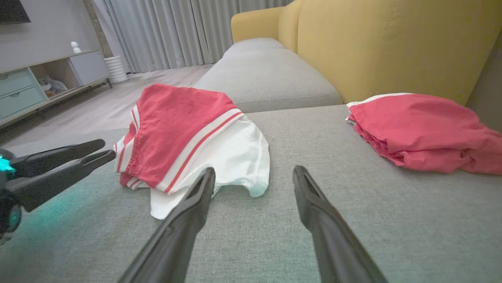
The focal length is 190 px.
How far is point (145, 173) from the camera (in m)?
0.20
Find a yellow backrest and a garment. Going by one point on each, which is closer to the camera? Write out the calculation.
Yellow backrest: pixel (386, 46), depth ≈ 45.7 cm
Garment: pixel (190, 135), depth ≈ 22.9 cm
Depths: 22.9 < 45.7
Closer to the camera: garment
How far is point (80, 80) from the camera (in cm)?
215.1
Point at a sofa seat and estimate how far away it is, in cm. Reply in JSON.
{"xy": [265, 78], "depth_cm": 68.9}
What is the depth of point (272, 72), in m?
0.74
